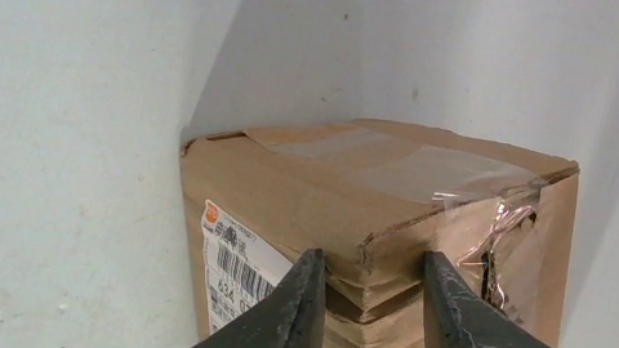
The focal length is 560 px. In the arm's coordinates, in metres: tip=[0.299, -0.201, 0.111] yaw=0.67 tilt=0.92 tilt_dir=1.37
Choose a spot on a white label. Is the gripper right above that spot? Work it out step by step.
White label: pixel (245, 264)
Where the gripper would land: (375, 264)
Gap right in the picture ≈ -0.010 m
Gap up in the picture ≈ -0.014 m
Picture right, in the arm's axes = (cos(yaw), sin(yaw)) = (cos(0.67), sin(0.67)) = (0.784, 0.621)
Picture up, in the arm's axes = (-sin(yaw), cos(yaw)) = (-0.621, 0.784)
Move = gap right · picture right + gap up · picture up = -0.010 · (0.784, 0.621) + (-0.014) · (-0.621, 0.784) = (0.001, -0.017) m
Target = tip + move = (0.299, -0.201) + (0.001, -0.017) = (0.300, -0.218) m
Length of the move = √(0.001² + (-0.017)²) = 0.017 m
Lined up (within 0.02 m)? 0.017 < 0.02, so yes
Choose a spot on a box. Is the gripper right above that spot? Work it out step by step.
Box: pixel (382, 191)
Where the gripper would land: (375, 264)
Gap right in the picture ≈ 0.007 m
Gap up in the picture ≈ 0.017 m
Picture right, in the arm's axes = (cos(yaw), sin(yaw)) = (cos(0.67), sin(0.67)) = (0.784, 0.621)
Picture up, in the arm's axes = (-sin(yaw), cos(yaw)) = (-0.621, 0.784)
Move = gap right · picture right + gap up · picture up = 0.007 · (0.784, 0.621) + 0.017 · (-0.621, 0.784) = (-0.005, 0.018) m
Target = tip + move = (0.299, -0.201) + (-0.005, 0.018) = (0.294, -0.183) m
Length of the move = √((-0.005)² + 0.018²) = 0.019 m
Lined up (within 0.02 m)? 0.019 < 0.02, so yes
